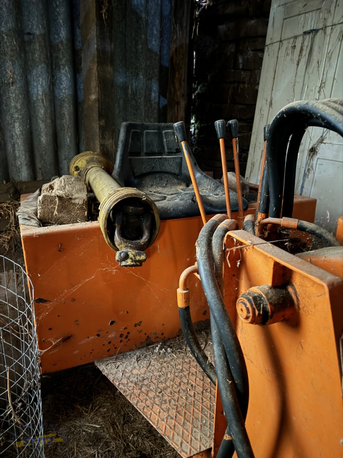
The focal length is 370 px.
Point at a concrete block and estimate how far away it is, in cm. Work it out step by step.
Pixel: (63, 201)
Edge pixels: (39, 219), (85, 184)
Apparent size = sqrt((85 - 39)^2 + (219 - 184)^2) = 58 px
Physical size: about 20.0 cm
Depth = focal length * physical size / apparent size = 370 * 20.0 / 58 = 127.6 cm
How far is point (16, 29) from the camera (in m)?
1.794
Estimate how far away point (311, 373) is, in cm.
64.4
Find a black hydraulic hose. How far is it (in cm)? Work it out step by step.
Pixel: (218, 277)
Edge pixels: (218, 225), (244, 418)
Apparent size = sqrt((244 - 218)^2 + (418 - 225)^2) = 195 px
Physical size: about 39.7 cm
Depth = focal length * physical size / apparent size = 370 * 39.7 / 195 = 75.3 cm
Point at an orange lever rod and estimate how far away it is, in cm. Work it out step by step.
Pixel: (236, 161)
Edge pixels: (233, 120), (242, 227)
Apparent size = sqrt((242 - 233)^2 + (227 - 120)^2) = 107 px
Physical size: about 35.7 cm
Depth = focal length * physical size / apparent size = 370 * 35.7 / 107 = 123.4 cm
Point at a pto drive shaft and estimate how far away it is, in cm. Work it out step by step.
Pixel: (119, 209)
Edge pixels: (85, 152), (146, 258)
Apparent size = sqrt((146 - 85)^2 + (258 - 152)^2) = 122 px
Physical size: about 39.5 cm
Depth = focal length * physical size / apparent size = 370 * 39.5 / 122 = 119.8 cm
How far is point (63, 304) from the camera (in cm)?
125.2
